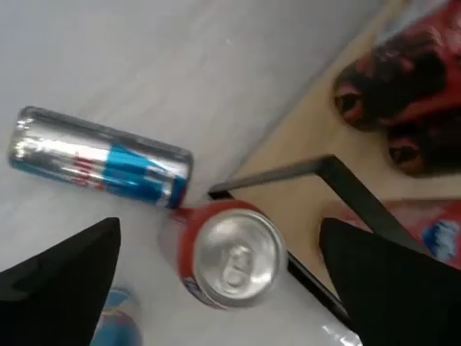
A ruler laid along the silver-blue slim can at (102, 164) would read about 13.8 centimeters.
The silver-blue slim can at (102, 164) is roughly 4.8 centimeters across.
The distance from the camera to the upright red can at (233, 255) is 18.1 centimeters.
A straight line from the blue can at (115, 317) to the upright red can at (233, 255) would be 9.5 centimeters long.
